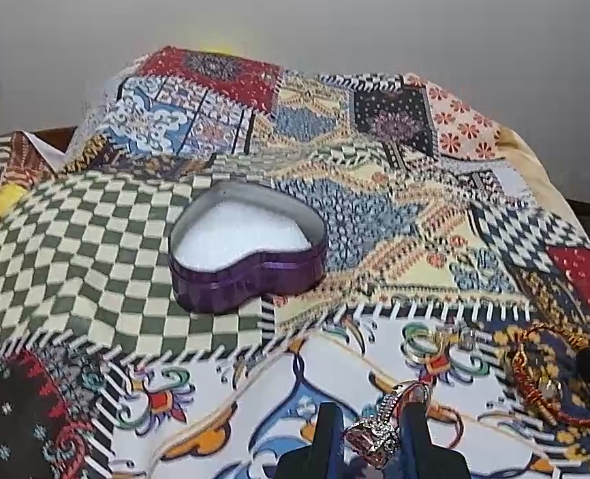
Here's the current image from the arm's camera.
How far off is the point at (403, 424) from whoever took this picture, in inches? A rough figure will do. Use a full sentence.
Seen from the camera, the point at (403, 424) lies at a depth of 4 inches.

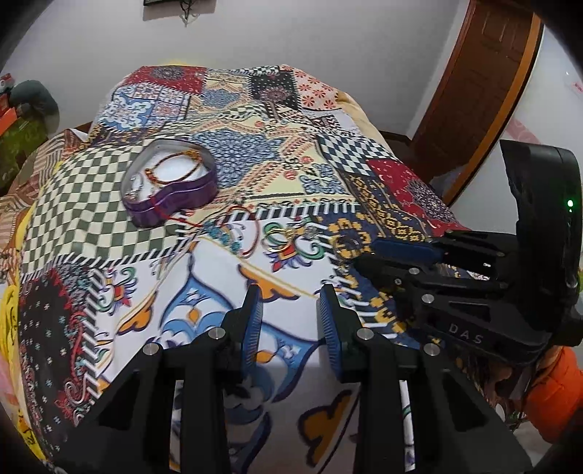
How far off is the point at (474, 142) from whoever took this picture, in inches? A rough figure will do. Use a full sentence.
Seen from the camera, the point at (474, 142) lies at a depth of 46 inches.

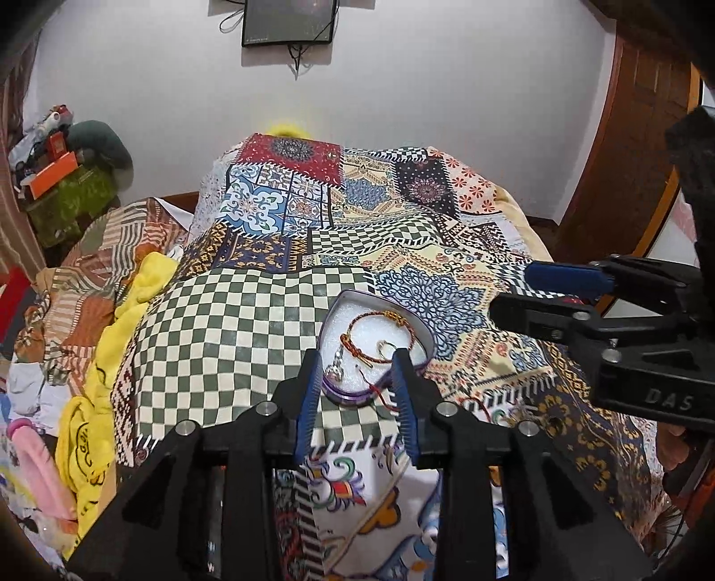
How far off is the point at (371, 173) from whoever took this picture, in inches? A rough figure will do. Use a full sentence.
Seen from the camera, the point at (371, 173) lies at a depth of 26 inches.

